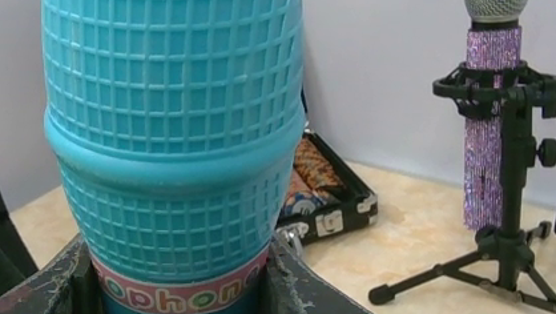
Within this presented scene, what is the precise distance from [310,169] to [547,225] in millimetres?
250

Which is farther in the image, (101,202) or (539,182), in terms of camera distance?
(539,182)

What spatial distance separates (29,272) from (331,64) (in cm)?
58.8

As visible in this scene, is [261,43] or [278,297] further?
[278,297]

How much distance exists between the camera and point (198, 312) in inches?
3.96

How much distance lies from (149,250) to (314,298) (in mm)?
29

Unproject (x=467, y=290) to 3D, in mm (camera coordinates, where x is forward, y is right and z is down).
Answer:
(546, 169, 121)

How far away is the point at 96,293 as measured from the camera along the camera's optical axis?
0.096 meters

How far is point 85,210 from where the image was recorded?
88 millimetres

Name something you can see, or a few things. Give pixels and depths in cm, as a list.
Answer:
- blue microphone (174, 63): 7.1 cm

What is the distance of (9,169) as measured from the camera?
2.701 feet

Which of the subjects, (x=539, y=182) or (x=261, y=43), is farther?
(x=539, y=182)

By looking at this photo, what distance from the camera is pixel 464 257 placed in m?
0.511

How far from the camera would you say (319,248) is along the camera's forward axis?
0.626m

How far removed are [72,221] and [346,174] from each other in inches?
14.21

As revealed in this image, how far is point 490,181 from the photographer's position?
0.527 m

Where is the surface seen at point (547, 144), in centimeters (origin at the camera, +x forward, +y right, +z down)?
(44.6, 19.3, -0.9)

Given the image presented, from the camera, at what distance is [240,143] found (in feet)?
0.264
